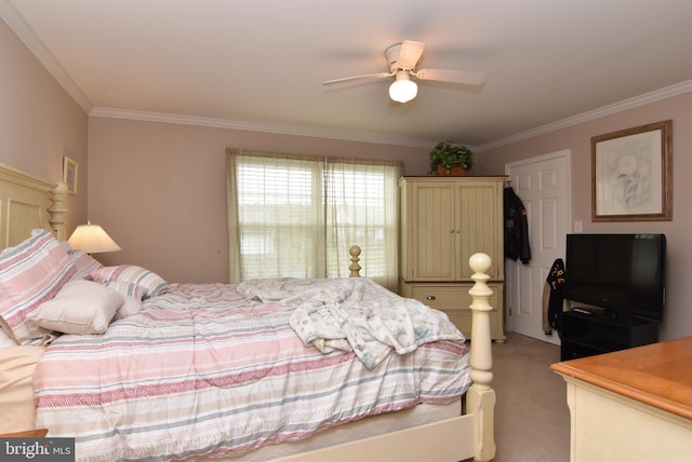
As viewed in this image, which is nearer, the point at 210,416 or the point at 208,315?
the point at 210,416

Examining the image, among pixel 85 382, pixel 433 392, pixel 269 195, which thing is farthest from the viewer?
pixel 269 195

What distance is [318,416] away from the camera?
5.01 feet

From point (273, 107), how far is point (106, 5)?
1647mm

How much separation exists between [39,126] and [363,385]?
264 centimetres

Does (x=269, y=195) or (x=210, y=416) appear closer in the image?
(x=210, y=416)

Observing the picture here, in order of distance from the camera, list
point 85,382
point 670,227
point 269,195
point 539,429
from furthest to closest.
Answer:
point 269,195
point 670,227
point 539,429
point 85,382

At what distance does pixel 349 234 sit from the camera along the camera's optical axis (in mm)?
4316

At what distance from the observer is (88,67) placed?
2.65 metres

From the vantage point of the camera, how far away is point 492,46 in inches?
92.8

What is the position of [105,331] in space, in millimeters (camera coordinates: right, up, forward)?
(-933, -392, 1451)

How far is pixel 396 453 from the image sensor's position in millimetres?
1619

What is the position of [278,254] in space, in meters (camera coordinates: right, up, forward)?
(-0.73, -0.25, 4.03)

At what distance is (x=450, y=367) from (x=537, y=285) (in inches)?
115

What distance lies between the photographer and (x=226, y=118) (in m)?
3.81

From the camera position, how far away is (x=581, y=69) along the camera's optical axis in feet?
8.80

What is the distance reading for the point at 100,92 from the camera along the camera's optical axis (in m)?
3.10

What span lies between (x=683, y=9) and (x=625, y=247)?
71.7 inches

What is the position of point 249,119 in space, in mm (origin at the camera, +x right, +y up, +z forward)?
(-995, 1150, 3848)

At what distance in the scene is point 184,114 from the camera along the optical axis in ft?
12.1

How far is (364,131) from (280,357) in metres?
3.29

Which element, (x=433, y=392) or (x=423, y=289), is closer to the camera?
(x=433, y=392)

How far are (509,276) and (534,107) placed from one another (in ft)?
6.71
